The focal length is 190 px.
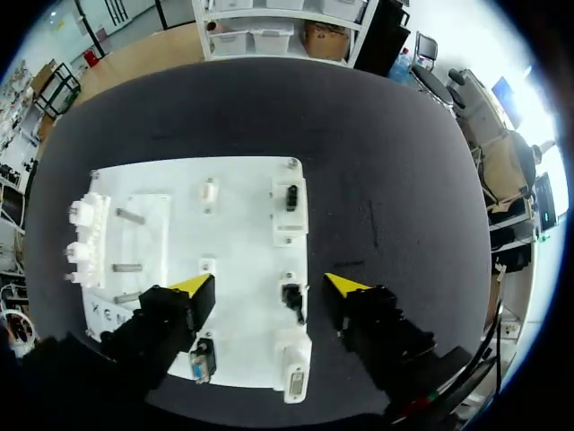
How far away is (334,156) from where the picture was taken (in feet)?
0.697

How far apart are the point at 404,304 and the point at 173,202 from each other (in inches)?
11.52

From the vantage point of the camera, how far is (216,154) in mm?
203

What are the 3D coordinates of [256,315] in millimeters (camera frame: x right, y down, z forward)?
(-18, 99, 159)

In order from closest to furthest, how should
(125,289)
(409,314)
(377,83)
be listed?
(125,289), (409,314), (377,83)

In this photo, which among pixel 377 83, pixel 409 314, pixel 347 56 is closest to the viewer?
pixel 409 314

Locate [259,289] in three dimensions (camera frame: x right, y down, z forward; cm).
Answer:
(-1.6, 7.4, 16.5)

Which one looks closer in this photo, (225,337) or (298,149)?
(225,337)

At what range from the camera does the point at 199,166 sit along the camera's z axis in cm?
19.1

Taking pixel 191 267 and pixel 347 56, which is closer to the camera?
pixel 191 267

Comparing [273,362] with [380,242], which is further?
[380,242]

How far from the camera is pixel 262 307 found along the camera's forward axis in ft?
0.528

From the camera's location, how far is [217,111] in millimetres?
220

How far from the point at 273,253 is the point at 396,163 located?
20.3 cm

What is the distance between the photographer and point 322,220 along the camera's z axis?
19.3 centimetres

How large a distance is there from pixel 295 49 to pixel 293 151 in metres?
1.412

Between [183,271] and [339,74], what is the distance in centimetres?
37.3

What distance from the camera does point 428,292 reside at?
17.7cm

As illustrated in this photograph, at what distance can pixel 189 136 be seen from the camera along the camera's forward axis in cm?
20.8

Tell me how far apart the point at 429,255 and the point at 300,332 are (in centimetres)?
19.5

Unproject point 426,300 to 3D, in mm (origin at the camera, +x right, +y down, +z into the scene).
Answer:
(202, 122, 174)

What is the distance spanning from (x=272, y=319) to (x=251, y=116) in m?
0.232

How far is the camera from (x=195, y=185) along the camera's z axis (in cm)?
18.5
